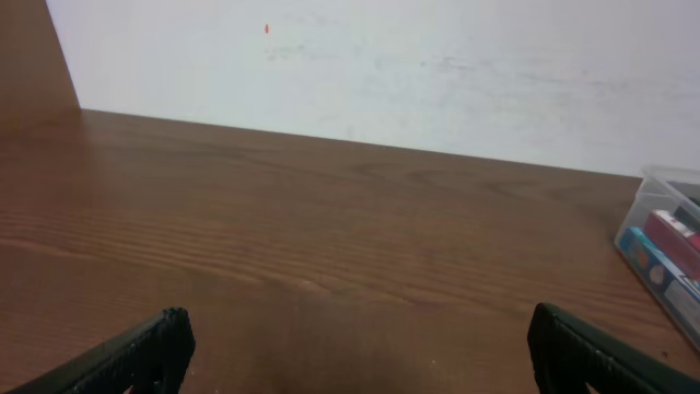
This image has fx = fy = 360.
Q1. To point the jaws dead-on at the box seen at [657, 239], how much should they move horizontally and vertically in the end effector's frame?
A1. Right: 323mm, then down: 130mm.

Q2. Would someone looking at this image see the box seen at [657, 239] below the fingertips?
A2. No.

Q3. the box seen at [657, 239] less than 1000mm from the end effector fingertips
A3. Yes.

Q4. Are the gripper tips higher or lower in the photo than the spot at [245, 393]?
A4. Higher.

